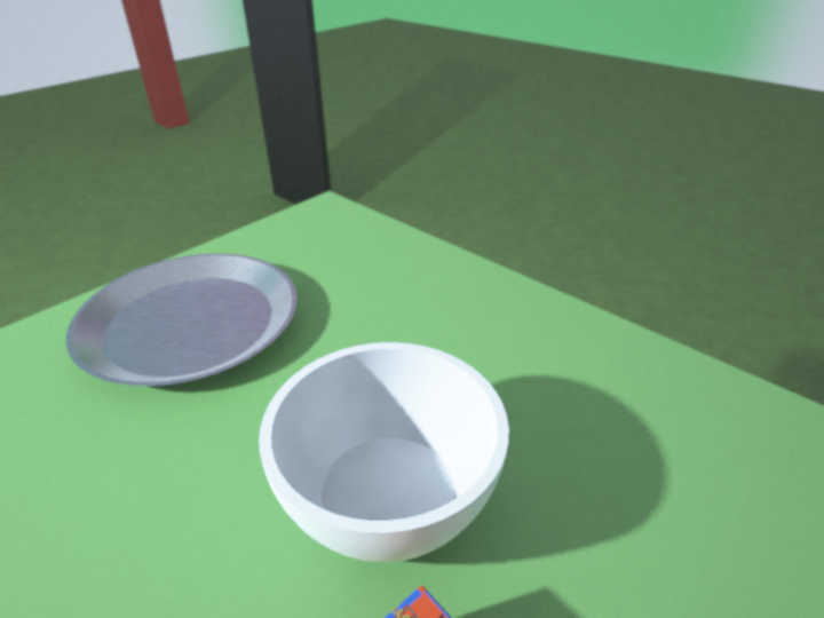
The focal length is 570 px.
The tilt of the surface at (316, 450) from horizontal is 61°.
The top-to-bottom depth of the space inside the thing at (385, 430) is 1.9 in.
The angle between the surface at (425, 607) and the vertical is 90°.
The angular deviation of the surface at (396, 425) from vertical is 32°.
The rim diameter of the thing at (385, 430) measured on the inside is 3.9 in.
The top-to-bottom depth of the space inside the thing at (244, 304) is 0.4 in.
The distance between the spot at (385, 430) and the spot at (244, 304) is 6.5 in.
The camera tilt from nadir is 54°.
